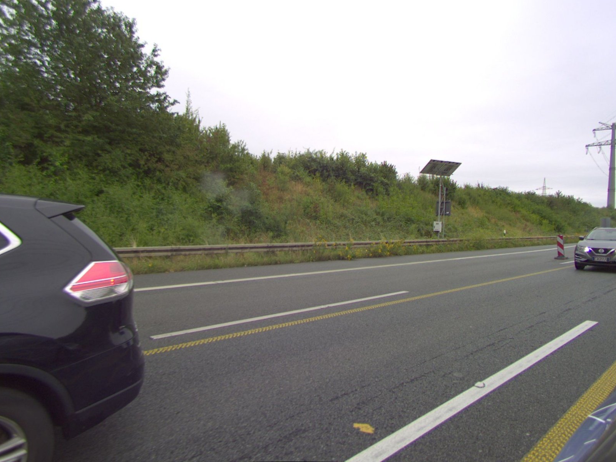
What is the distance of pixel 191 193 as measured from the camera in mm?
20063

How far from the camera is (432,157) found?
27352 mm

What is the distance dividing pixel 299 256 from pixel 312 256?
607mm

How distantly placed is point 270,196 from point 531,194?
59.3 meters

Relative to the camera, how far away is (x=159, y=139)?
18.9 metres

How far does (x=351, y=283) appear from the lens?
1002 cm

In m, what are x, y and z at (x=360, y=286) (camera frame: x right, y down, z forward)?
(1.26, 1.29, 9.36)

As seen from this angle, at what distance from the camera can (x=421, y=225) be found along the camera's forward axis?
95.5ft

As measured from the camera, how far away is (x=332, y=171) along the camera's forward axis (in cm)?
3057

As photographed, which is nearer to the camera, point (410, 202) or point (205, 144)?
point (205, 144)

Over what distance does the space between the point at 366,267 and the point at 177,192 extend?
10.5m

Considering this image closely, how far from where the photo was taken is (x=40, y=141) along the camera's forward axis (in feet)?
51.4

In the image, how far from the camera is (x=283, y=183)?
26353 millimetres

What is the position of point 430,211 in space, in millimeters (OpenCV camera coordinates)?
(11592, -1796, 36800)

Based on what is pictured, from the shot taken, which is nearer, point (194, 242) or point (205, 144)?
point (194, 242)

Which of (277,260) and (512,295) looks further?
(277,260)

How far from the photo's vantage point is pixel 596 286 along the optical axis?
9.98 metres

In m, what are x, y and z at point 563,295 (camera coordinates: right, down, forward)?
(5.55, 1.36, 8.56)

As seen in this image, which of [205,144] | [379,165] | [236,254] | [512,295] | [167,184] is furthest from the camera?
[379,165]

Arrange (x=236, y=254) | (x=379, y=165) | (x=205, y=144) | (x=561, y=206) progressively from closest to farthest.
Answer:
(x=236, y=254) → (x=205, y=144) → (x=379, y=165) → (x=561, y=206)

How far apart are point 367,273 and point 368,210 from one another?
16.8 m

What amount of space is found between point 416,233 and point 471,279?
17437mm

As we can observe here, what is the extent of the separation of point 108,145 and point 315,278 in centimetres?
1252
